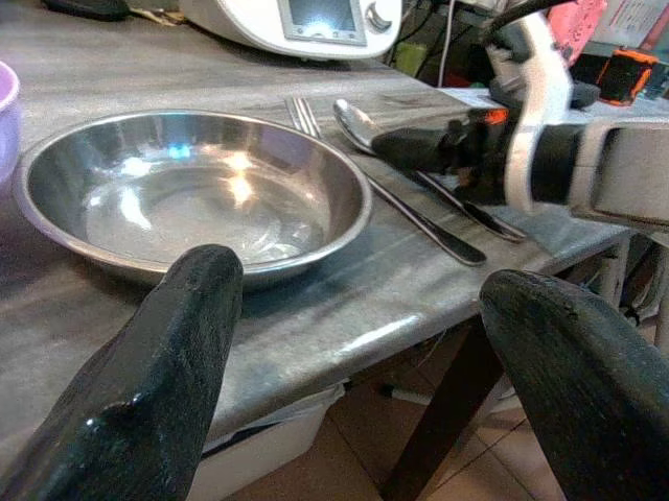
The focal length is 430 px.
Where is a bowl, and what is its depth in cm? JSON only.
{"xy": [129, 190], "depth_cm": 21.9}
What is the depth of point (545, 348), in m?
0.078
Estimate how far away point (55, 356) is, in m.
0.149
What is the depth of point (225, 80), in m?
0.429
